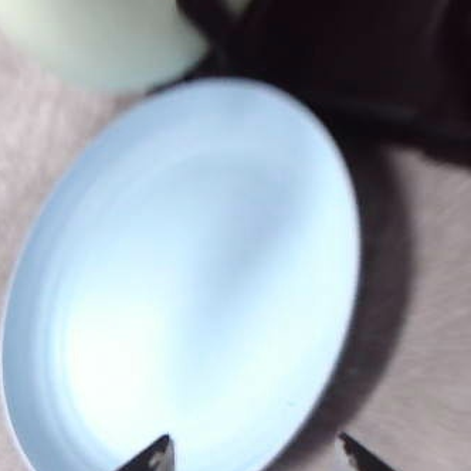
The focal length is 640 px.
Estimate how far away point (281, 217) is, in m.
0.283
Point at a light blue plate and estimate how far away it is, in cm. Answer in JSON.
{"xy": [179, 288], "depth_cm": 30.6}
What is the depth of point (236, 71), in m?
0.287
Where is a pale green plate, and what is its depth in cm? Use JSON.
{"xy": [95, 30], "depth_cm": 24.8}
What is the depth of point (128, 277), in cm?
32.7
